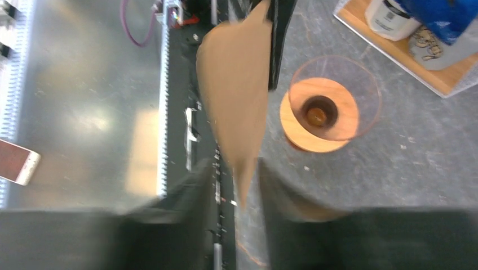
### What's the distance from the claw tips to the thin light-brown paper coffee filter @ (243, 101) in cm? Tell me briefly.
About 4.6 cm straight-line.

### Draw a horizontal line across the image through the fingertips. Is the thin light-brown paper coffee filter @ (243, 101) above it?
Yes.

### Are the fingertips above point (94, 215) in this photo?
Yes.

